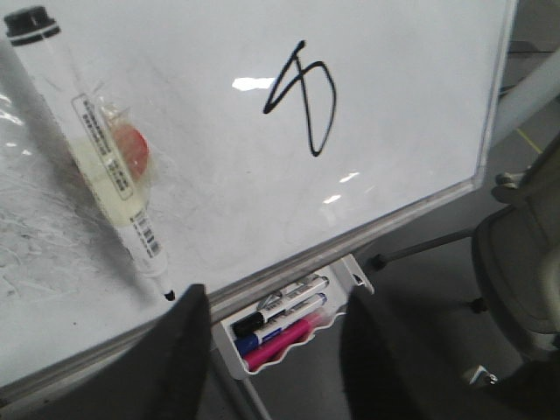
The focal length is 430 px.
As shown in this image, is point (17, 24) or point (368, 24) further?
point (368, 24)

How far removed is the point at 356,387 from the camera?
97 mm

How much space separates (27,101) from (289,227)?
0.586 feet

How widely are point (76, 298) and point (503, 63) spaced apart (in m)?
0.519

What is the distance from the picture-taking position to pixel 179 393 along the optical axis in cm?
7.7

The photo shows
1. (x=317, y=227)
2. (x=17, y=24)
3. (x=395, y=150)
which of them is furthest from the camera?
(x=395, y=150)

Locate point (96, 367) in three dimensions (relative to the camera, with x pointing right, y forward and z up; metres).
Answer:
(-0.088, 0.208, -0.083)

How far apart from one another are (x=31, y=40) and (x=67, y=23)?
31 mm

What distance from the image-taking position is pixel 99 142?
165 mm

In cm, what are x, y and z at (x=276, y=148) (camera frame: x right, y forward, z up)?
(-0.3, 27.1, 2.8)

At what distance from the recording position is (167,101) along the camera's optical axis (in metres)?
0.208

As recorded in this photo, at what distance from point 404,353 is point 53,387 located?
0.178 metres

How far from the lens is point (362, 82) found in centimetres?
32.1

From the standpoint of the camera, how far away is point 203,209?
9.41 inches

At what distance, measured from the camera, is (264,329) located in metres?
0.453

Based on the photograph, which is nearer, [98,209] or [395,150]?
[98,209]

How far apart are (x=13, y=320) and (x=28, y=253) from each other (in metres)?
0.029

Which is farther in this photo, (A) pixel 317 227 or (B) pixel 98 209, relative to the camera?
(A) pixel 317 227

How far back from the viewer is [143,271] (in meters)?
0.198

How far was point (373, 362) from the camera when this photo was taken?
8.6cm

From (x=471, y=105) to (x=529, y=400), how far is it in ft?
0.986

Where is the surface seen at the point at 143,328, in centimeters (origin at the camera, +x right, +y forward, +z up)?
(-7.2, 22.7, -7.1)

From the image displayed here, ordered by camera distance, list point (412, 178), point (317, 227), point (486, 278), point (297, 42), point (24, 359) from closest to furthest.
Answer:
point (24, 359) < point (297, 42) < point (317, 227) < point (412, 178) < point (486, 278)
